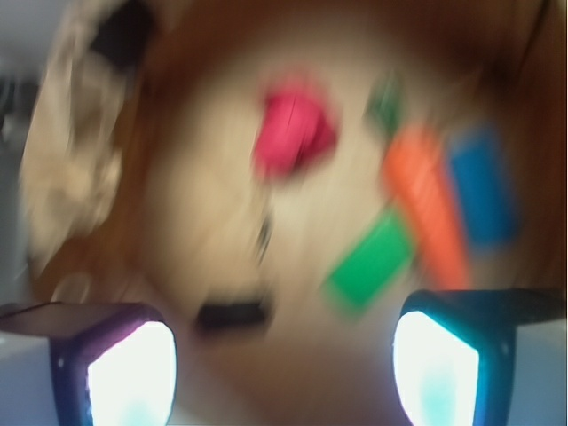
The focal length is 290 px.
<question>Compute the depth of the orange carrot at x=425, y=204 in camera coordinates.
A: 8.4 cm
B: 15.5 cm
C: 4.5 cm</question>
<answer>B</answer>
<question>Please tell me the depth of pixel x=436, y=161 as seen from the camera.
A: 31.9 cm
B: 15.6 cm</question>
<answer>B</answer>
<question>Find the real distance, not the image one, between the orange carrot at x=425, y=204 and pixel x=366, y=259.
A: 4.4 cm
B: 3.1 cm</question>
<answer>A</answer>
<question>What distance separates pixel x=492, y=162 from the camera?
A: 127.7 cm
B: 15.5 cm
C: 63.2 cm
D: 31.3 cm</question>
<answer>B</answer>
<question>How far back from the lens is pixel x=298, y=198?
A: 34.7 cm
B: 68.2 cm
C: 8.9 cm
D: 17.6 cm</question>
<answer>D</answer>
<question>Find the depth of pixel x=360, y=217.
A: 24.6 cm
B: 17.1 cm</question>
<answer>B</answer>
<question>Along the viewing direction, how far away is pixel x=307, y=226?
A: 17.5 cm
B: 9.4 cm</question>
<answer>A</answer>
<question>How far is pixel x=508, y=199 from me, looking through this camera?
A: 15.4 cm
B: 22.0 cm</question>
<answer>A</answer>
